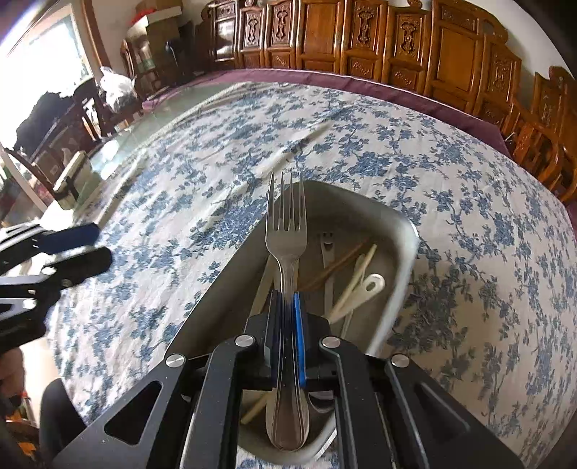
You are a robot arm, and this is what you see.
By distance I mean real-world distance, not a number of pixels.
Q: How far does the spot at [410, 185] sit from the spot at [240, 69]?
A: The spot at [240, 69] and the spot at [410, 185] sit about 142.6 centimetres from each other.
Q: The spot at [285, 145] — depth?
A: In this image, the depth of the spot at [285, 145] is roughly 32.1 centimetres.
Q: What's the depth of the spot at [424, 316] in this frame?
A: The spot at [424, 316] appears at a camera distance of 17.0 centimetres.
